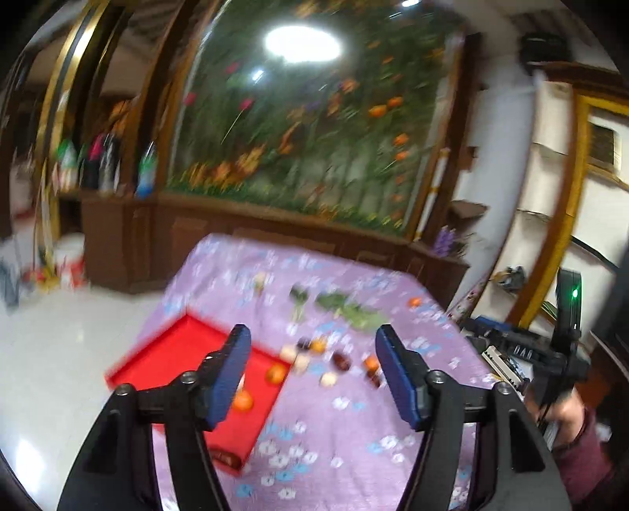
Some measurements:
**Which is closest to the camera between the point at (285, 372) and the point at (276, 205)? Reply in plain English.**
The point at (285, 372), it seems.

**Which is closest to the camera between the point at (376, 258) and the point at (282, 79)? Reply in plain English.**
The point at (282, 79), it seems.

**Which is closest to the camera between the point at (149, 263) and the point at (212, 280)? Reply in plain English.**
The point at (212, 280), it seems.

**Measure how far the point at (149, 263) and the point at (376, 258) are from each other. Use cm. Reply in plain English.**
It's about 164.6 centimeters.

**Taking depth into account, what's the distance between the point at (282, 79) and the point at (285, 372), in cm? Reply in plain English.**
approx 151.9 centimeters

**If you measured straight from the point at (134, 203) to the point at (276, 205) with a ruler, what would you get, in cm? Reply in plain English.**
They're about 93.8 centimeters apart.

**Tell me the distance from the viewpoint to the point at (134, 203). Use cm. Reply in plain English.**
It's about 116.0 centimeters away.

